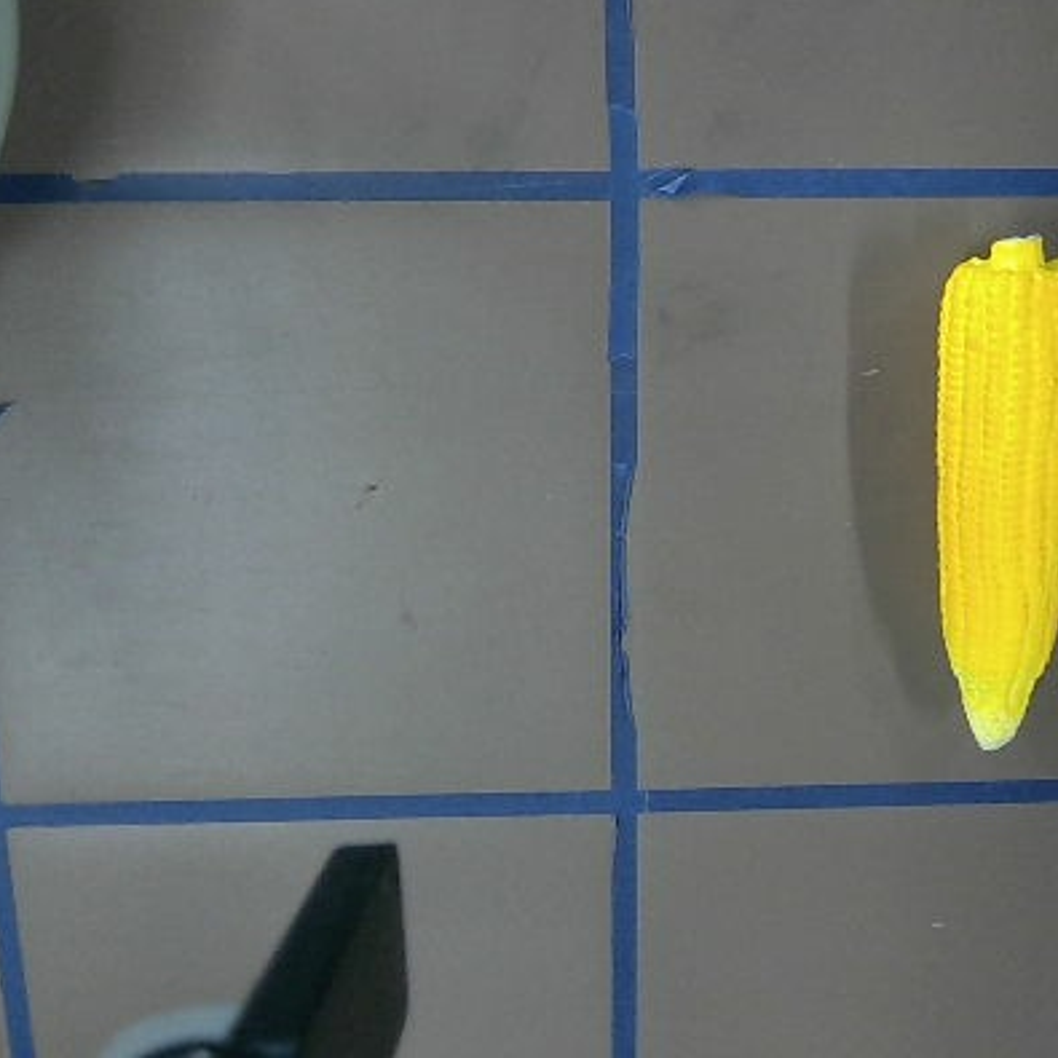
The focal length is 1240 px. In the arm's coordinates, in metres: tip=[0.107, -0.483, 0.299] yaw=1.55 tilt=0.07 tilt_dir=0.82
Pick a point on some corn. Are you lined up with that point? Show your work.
Corn: at (1016, 314)
Where the gripper would land: (676, 453)
Error right in the picture ≈ 0.112 m
Error up in the picture ≈ 0.051 m
Picture right, in the arm's axes = (cos(yaw), sin(yaw)) = (cos(1.55), sin(1.55)) = (0.021, 1.000)
Picture up, in the arm's axes = (-sin(yaw), cos(yaw)) = (-1.000, 0.021)
Move = error right × picture right + error up × picture up = 0.112 × (0.021, 1.000) + 0.051 × (-1.000, 0.021) = (-0.049, 0.113) m
New position = tip + move = (0.107, -0.483) + (-0.049, 0.113) = (0.058, -0.370) m
Distance to move = √((-0.049)² + 0.113²) = 0.123 m
Lined up (within 0.02 m)? 0.123 ≥ 0.02, so no
